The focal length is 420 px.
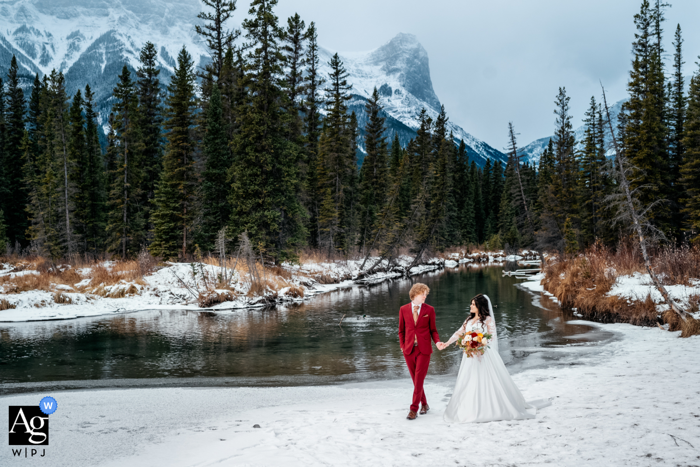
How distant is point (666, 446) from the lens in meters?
4.47

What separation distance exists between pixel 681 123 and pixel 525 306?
80.2 ft

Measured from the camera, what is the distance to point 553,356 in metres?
11.0

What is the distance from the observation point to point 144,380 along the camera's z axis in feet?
31.1

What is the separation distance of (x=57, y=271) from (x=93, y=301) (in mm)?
6612

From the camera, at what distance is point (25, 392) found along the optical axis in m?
8.32

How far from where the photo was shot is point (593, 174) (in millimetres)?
39562

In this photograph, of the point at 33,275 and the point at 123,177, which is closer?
the point at 33,275

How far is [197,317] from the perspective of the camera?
1845 cm

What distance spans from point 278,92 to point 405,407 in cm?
2384

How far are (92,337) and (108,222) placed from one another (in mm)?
25052

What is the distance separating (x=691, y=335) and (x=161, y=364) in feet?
44.5

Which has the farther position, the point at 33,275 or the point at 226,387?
the point at 33,275

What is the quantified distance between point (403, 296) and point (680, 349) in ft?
51.0

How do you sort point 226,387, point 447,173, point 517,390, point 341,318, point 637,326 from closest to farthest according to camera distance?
point 517,390 → point 226,387 → point 637,326 → point 341,318 → point 447,173

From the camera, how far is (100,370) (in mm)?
10281

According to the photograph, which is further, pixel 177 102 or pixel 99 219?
pixel 99 219

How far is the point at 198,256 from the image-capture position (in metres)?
28.4

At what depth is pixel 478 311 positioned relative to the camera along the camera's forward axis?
252 inches

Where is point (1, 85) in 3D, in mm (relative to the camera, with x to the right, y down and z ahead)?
(-41709, -17699, 50156)

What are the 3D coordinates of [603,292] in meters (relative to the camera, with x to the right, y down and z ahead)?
(9.86, 2.29, 16.27)

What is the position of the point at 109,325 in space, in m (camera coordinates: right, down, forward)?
(-9.28, 3.56, 16.17)

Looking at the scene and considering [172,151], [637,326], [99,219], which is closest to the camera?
[637,326]
